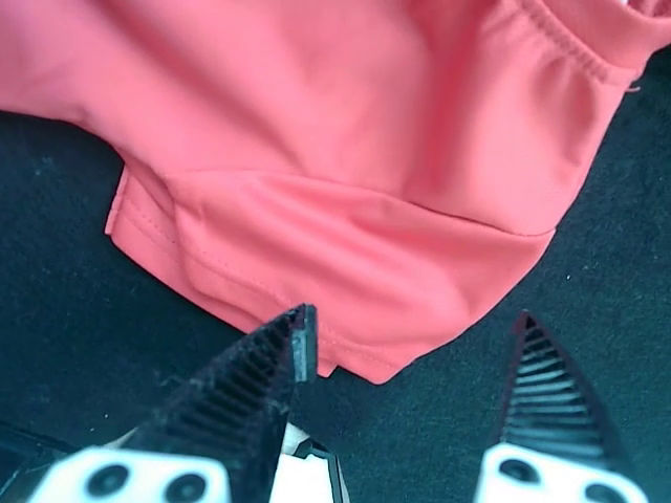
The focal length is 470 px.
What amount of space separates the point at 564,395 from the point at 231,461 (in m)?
0.066

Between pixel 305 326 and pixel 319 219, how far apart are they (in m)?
0.054

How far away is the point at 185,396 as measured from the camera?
0.094 metres

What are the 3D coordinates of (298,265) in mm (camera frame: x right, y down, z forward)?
(-17, 5, 171)

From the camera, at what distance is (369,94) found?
16.8cm

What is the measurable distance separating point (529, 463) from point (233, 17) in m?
0.147

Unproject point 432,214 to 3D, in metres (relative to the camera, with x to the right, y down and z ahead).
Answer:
(0.031, -0.013, 0.167)

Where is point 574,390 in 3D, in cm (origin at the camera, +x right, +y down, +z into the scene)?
(4.7, 2.8, 9.7)

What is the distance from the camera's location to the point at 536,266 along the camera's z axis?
20.1cm

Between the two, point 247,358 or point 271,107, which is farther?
point 271,107

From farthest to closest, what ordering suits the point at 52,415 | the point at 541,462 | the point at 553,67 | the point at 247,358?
1. the point at 52,415
2. the point at 553,67
3. the point at 247,358
4. the point at 541,462

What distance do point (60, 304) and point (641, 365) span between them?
0.259 meters

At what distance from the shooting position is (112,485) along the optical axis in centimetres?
7.1

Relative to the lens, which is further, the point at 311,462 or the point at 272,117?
the point at 311,462

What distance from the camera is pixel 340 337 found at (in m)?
0.182

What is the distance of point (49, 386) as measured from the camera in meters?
0.215

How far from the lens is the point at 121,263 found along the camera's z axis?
0.196 metres

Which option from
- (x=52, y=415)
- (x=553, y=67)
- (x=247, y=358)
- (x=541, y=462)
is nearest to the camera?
(x=541, y=462)

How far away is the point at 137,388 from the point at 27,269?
0.069 m

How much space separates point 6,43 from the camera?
153 millimetres

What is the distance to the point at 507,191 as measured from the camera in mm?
162

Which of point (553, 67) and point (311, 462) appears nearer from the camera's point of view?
point (553, 67)

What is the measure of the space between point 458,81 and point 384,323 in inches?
3.53
